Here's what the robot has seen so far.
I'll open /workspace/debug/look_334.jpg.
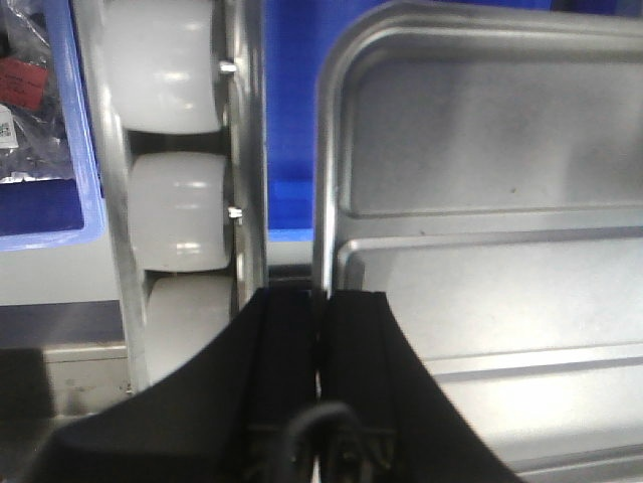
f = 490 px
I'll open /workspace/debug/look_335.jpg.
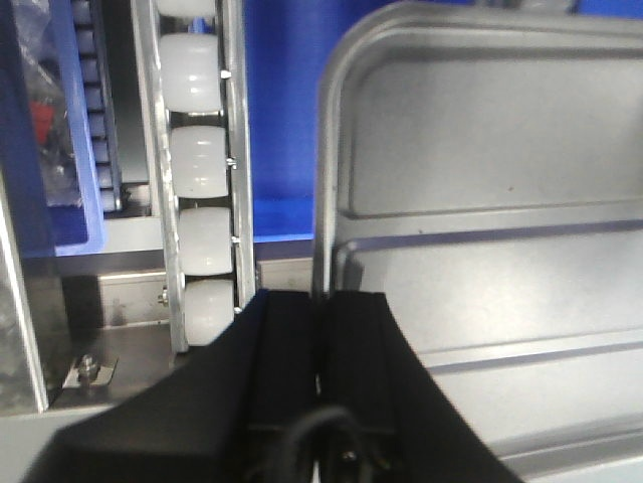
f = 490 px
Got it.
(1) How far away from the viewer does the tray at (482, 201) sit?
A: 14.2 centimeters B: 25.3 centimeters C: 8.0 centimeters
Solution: A: 14.2 centimeters
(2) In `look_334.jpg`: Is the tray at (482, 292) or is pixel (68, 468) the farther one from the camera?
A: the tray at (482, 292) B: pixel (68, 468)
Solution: A: the tray at (482, 292)
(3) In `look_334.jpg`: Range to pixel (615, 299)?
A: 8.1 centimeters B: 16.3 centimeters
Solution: B: 16.3 centimeters
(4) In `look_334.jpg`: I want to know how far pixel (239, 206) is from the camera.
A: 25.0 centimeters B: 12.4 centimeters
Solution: B: 12.4 centimeters
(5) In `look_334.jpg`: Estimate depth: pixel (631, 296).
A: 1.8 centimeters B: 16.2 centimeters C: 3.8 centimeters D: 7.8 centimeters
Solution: B: 16.2 centimeters
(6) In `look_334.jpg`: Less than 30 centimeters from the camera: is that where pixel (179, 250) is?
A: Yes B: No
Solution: A: Yes
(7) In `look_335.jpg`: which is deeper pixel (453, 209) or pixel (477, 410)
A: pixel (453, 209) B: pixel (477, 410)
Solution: B: pixel (477, 410)
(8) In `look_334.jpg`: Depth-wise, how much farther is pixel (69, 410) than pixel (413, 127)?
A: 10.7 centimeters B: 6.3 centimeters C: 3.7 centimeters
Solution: B: 6.3 centimeters
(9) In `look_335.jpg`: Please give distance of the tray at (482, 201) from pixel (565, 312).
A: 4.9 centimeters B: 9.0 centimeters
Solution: A: 4.9 centimeters
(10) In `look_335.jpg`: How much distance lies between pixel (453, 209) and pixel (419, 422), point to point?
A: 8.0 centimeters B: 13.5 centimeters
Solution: A: 8.0 centimeters
